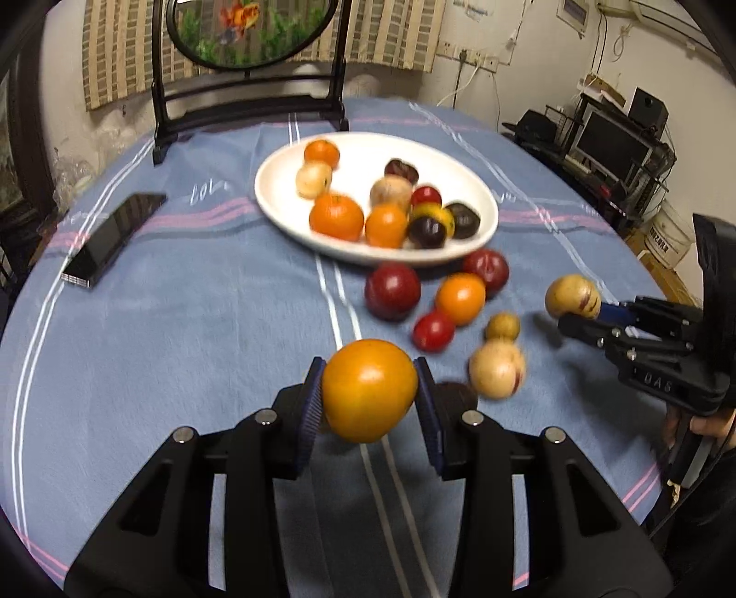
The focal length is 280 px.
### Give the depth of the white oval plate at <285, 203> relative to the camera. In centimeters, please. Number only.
26.5

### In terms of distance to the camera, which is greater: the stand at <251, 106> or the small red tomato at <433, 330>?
stand

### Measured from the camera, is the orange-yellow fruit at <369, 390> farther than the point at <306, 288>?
No

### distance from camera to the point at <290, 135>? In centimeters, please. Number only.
42.0

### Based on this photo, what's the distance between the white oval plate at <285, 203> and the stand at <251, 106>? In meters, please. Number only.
0.314

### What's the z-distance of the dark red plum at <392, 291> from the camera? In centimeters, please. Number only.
17.9

